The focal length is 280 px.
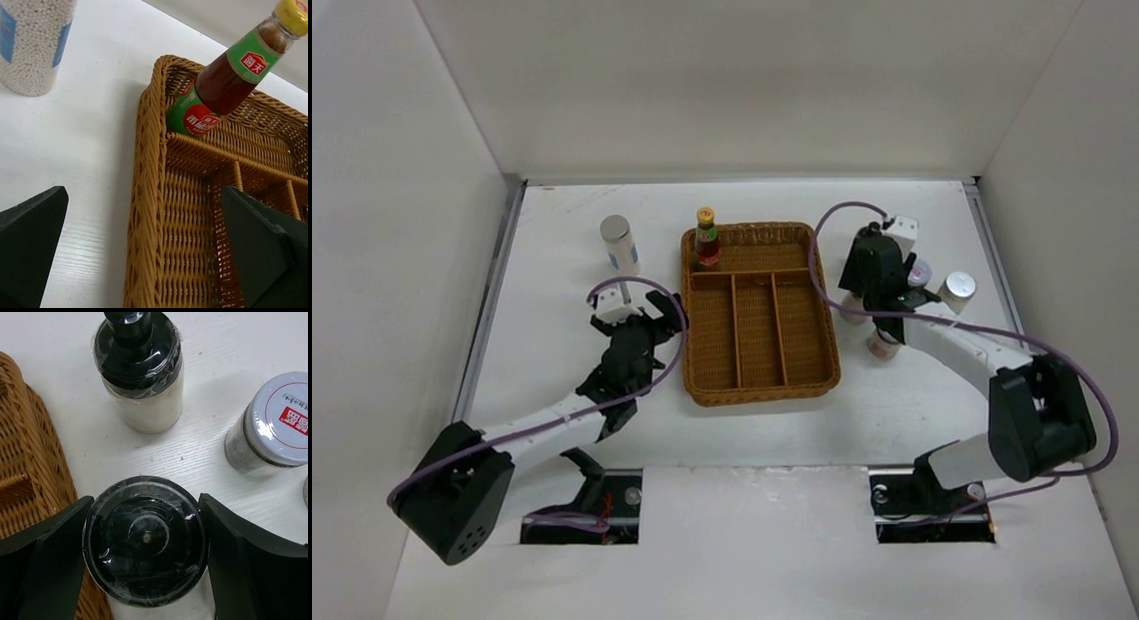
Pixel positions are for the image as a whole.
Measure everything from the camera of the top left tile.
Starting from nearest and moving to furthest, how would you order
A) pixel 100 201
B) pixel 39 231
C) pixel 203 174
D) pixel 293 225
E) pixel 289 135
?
pixel 293 225, pixel 39 231, pixel 100 201, pixel 203 174, pixel 289 135

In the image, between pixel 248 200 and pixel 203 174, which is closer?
pixel 248 200

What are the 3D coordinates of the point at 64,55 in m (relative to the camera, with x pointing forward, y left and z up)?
(0.348, 0.110, 0.122)

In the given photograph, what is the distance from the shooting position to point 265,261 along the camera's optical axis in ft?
0.299

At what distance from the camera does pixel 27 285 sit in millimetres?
102

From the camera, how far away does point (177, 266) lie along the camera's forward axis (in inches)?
10.82

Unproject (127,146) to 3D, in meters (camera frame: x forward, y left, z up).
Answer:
(0.326, 0.031, 0.009)

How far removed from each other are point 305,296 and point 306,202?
37.7cm

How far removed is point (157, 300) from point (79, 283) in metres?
0.075

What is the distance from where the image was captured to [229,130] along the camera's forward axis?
41.6 centimetres

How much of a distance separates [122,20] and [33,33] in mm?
236

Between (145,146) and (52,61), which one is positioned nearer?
(52,61)

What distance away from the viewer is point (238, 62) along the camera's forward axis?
24.7 centimetres

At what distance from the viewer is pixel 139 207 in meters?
0.266

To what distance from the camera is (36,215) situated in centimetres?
11.1

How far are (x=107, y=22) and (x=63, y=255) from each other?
1.094ft

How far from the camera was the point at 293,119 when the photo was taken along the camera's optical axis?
1.412ft
